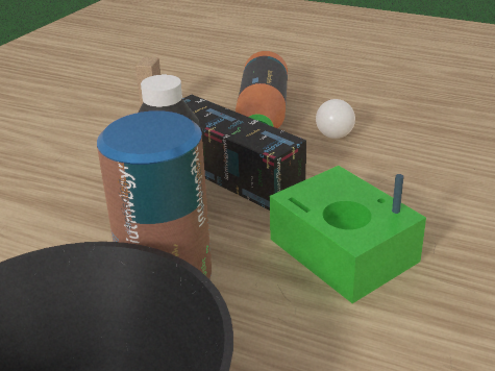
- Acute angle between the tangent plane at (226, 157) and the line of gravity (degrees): 0°
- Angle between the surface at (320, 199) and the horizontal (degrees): 0°
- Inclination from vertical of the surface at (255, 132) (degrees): 90°
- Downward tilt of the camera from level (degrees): 33°
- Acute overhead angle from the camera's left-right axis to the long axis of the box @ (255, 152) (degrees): 43°
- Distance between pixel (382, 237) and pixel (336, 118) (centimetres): 20.5 centimetres
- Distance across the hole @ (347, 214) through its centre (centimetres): 3.6 centimetres
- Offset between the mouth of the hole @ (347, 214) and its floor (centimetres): 1.5 centimetres
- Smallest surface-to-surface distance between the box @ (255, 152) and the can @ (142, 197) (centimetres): 7.8 centimetres
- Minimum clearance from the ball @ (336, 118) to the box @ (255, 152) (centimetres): 8.0 centimetres
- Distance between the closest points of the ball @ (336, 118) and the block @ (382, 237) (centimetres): 10.5 centimetres
